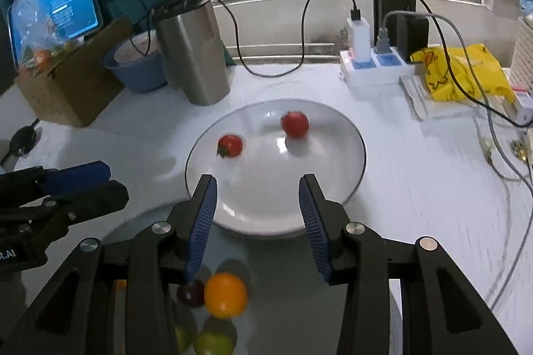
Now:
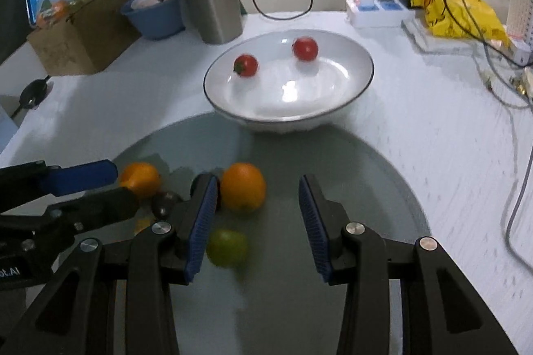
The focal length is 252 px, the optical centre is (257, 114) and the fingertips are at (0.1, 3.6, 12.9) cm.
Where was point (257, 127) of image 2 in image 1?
[240, 236]
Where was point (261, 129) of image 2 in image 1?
[245, 237]
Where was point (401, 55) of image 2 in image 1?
[398, 122]
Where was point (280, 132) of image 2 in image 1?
[263, 239]
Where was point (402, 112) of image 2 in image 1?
[394, 203]
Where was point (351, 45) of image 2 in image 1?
[343, 123]
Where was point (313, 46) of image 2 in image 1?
[304, 122]
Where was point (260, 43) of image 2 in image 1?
[247, 115]
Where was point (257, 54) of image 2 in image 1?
[242, 130]
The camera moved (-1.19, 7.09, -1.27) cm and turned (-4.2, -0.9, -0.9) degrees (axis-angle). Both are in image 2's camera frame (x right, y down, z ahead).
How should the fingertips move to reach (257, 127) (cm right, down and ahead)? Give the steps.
Match in image 1: (240, 236)
Lens distortion: too large to triangulate
Estimated depth: about 20.7 cm
Right of the camera = (x - centre x) * depth / focal length = (257 - 257) * 20.7 / 252 = 0.0 cm
Down from the camera = (y - centre y) * depth / focal length = (127 - 114) * 20.7 / 252 = 1.1 cm
Offset = (right, down, depth) - fingertips = (0.0, 1.1, 20.7) - (0.1, 3.6, 12.9) = (-0.1, -2.5, 7.8) cm
Between the fingers? no
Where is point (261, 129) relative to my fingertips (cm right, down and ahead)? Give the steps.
Match in image 1: (245, 237)
Lens distortion: too large to triangulate
Estimated depth: about 20.6 cm
Right of the camera = (x - centre x) * depth / focal length = (261 - 257) * 20.6 / 252 = 0.3 cm
Down from the camera = (y - centre y) * depth / focal length = (129 - 114) * 20.6 / 252 = 1.2 cm
Offset = (right, down, depth) - fingertips = (0.3, 1.2, 20.6) - (0.1, 3.6, 12.9) = (0.2, -2.4, 7.7) cm
Between the fingers? no
